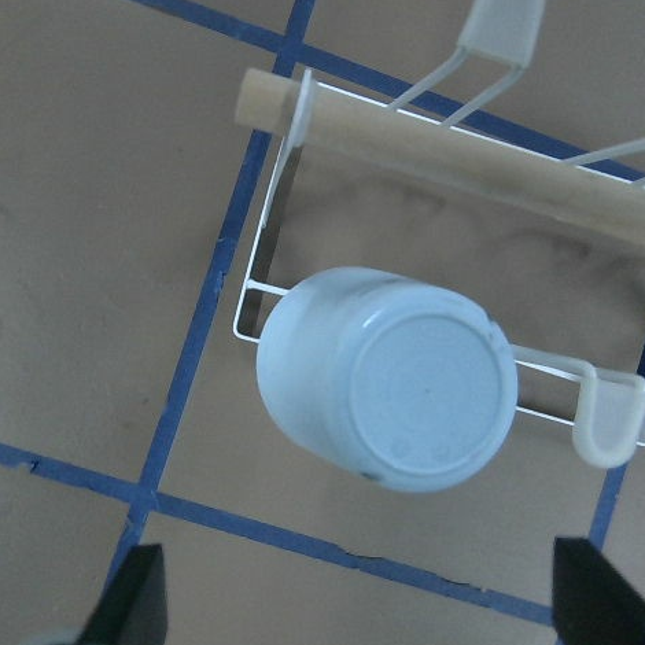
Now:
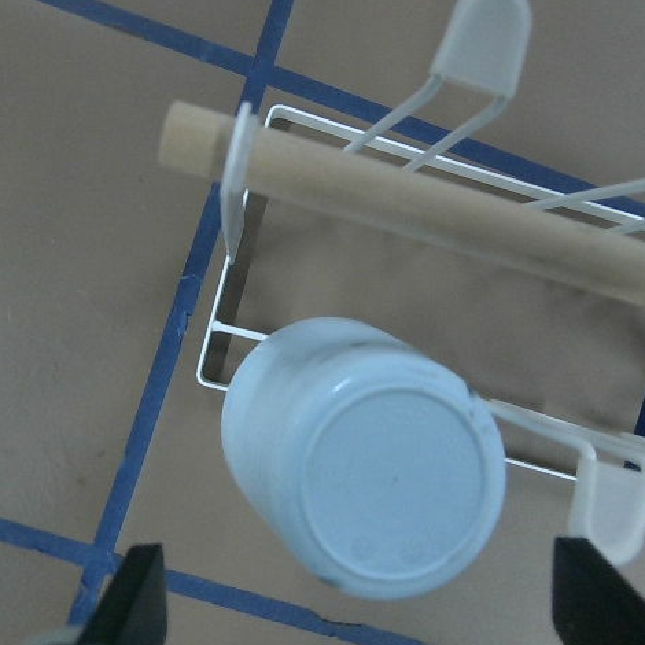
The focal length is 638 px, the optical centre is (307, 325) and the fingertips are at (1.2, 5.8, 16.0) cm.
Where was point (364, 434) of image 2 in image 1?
[402, 351]
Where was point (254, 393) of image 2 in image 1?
[298, 323]
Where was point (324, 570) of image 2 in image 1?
[367, 465]
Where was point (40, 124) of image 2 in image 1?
[87, 97]
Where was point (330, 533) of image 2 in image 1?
[373, 433]
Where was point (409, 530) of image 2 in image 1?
[438, 433]
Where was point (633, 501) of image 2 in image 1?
[628, 412]
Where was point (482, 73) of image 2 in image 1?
[502, 44]
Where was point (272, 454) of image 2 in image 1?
[323, 369]
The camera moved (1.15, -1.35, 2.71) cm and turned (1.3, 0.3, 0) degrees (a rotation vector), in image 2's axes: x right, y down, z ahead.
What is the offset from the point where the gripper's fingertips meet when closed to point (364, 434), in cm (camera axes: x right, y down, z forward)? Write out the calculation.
Match in image 1: (402, 351)
Lens distortion: small
With the camera's turn undone = (402, 351) rotated by (-1.3, -0.3, 0) degrees = (399, 365)
Disparity in y = 365 - 434 = -69 px
Pixels from centre = 365 - 325 = 40 px
Depth = (focal length * move down - pixels from centre * move ahead) / disparity = (638 * (-1.35) - 40 * 2.71) / (-69) = (-861.3 - 108.4) / (-69) = -969.7 / (-69) = 14.1 cm
Right of the camera = (x - centre x) * depth / focal length = (364 - 307) * 14.1 / 638 = 1.3 cm
Down from the camera = (y - centre y) * depth / focal length = (434 - 325) * 14.1 / 638 = 2.4 cm
Offset = (right, down, depth) - fingertips = (1.3, 2.4, 14.1) - (1.2, 5.8, 16.0) = (0.1, -3.4, -1.9) cm
Between the fingers? no
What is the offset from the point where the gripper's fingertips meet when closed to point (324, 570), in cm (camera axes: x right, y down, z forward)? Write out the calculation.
Match in image 1: (367, 465)
Lens distortion: small
With the camera's turn undone = (367, 465) rotated by (-1.3, -0.3, 0) degrees = (364, 480)
Disparity in y = 480 - 570 = -90 px
Pixels from centre = 480 - 325 = 155 px
Depth = (focal length * move down - pixels from centre * move ahead) / disparity = (638 * (-1.35) - 155 * 2.71) / (-90) = (-861.3 - 420.05) / (-90) = -1281.35 / (-90) = 14.2 cm
Right of the camera = (x - centre x) * depth / focal length = (324 - 307) * 14.2 / 638 = 0.4 cm
Down from the camera = (y - centre y) * depth / focal length = (570 - 325) * 14.2 / 638 = 5.5 cm
Offset = (right, down, depth) - fingertips = (0.4, 5.5, 14.2) - (1.2, 5.8, 16.0) = (-0.8, -0.3, -1.8) cm
Between the fingers? yes
